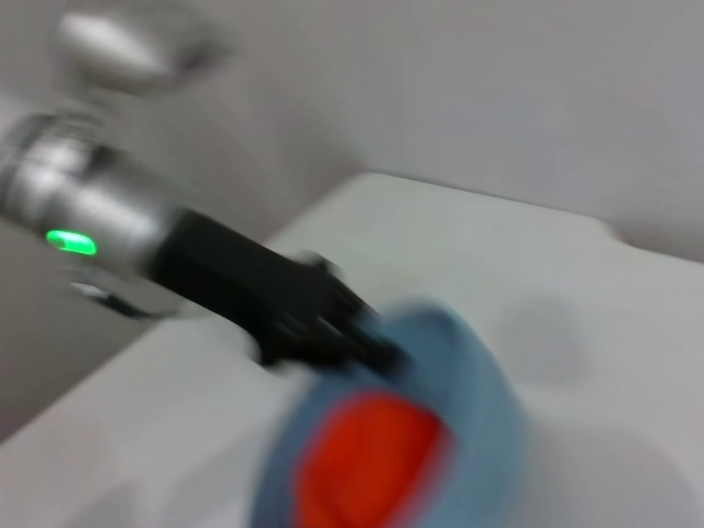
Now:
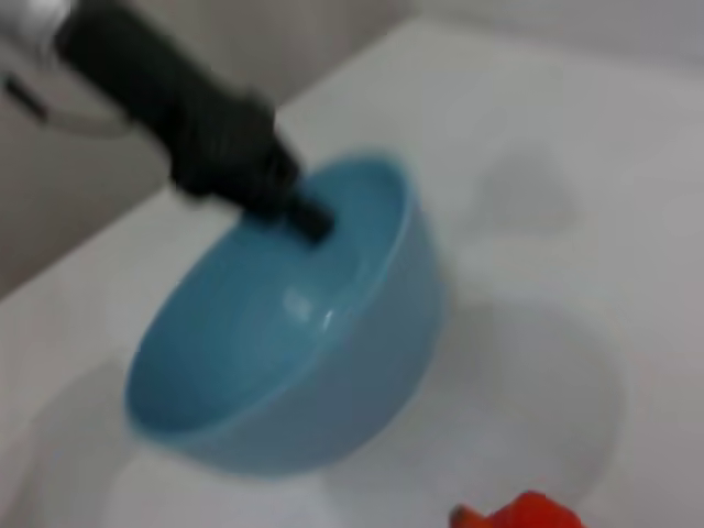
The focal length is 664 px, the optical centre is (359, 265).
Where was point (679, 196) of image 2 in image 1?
[573, 307]
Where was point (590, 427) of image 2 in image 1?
[518, 505]
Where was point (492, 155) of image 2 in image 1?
[428, 280]
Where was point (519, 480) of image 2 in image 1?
out of view
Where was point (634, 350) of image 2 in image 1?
[547, 438]
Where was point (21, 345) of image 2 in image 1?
[24, 486]
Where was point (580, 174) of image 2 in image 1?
[498, 293]
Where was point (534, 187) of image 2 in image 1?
[463, 306]
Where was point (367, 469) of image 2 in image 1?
out of view
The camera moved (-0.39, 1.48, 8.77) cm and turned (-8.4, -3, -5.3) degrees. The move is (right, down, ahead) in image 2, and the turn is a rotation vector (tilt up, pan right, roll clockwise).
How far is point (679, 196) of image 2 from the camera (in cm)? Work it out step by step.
Match in image 1: (573, 307)
Lens distortion: small
Without the rotation = (573, 307) rotated by (8.4, 3, 5.3) degrees = (612, 231)
Disparity in x = 612 - 679 = -67 px
Pixels from centre = 612 - 359 = 253 px
Depth = (focal length · move right - pixels from centre · move ahead) / disparity = (664 · (-0.39) - 253 · 8.77) / (-67) = (-258.96 - 2218.81) / (-67) = -2477.77 / (-67) = 37.0 cm
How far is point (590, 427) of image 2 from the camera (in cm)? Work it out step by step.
Match in image 1: (518, 505)
Lens distortion: small
Without the rotation = (518, 505) rotated by (8.4, 3, 5.3) degrees = (530, 417)
Disparity in x = 530 - 590 = -60 px
Pixels from centre = 530 - 359 = 171 px
Depth = (focal length · move right - pixels from centre · move ahead) / disparity = (664 · (-0.39) - 171 · 8.77) / (-60) = (-258.96 - 1499.67) / (-60) = -1758.63 / (-60) = 29.3 cm
